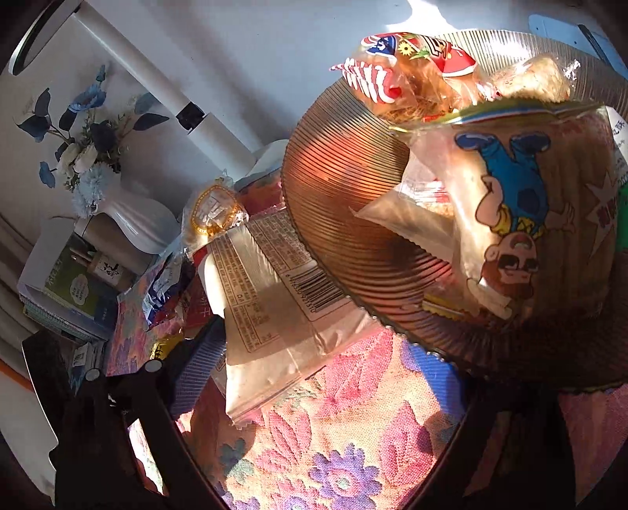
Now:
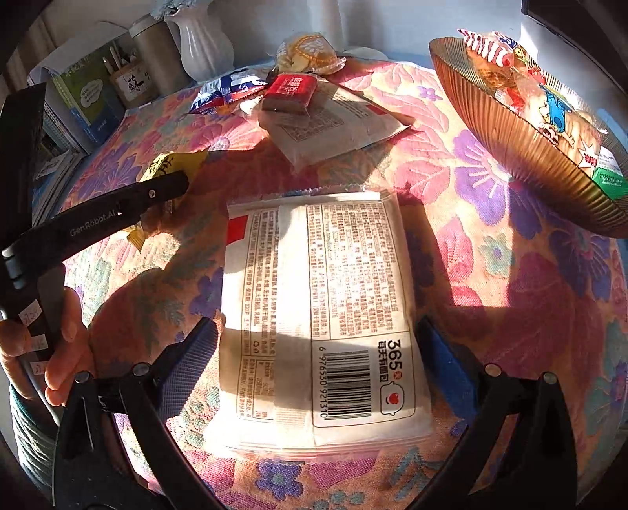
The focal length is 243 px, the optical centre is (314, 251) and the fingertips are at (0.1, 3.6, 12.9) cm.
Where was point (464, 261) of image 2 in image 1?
[418, 461]
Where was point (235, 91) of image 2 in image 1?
[164, 302]
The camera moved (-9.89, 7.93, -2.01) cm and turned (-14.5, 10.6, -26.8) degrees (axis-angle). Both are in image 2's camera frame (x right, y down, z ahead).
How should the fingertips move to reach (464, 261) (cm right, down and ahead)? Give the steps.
Same point in image 1: (418, 461)
Lens distortion: too large to triangulate
Depth by eye ~ 12.2 cm
Right of the camera ~ 8.8 cm
Down from the camera ~ 0.6 cm
Offset = (right, down, depth) - fingertips = (8.8, 0.6, 12.2) - (0.1, 3.6, 12.9) = (8.7, -3.0, -0.7) cm
Is that point where the fingertips would close? no
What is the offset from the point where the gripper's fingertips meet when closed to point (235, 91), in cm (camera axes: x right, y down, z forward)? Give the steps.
Same point in image 1: (164, 302)
Lens distortion: too large to triangulate
Depth by eye ~ 18.2 cm
Right of the camera ~ -7.4 cm
Down from the camera ~ -15.0 cm
Offset = (right, down, depth) - fingertips = (-7.4, -15.0, 18.2) - (0.1, 3.6, 12.9) = (-7.5, -18.6, 5.3) cm
Is that point where the fingertips would close? no
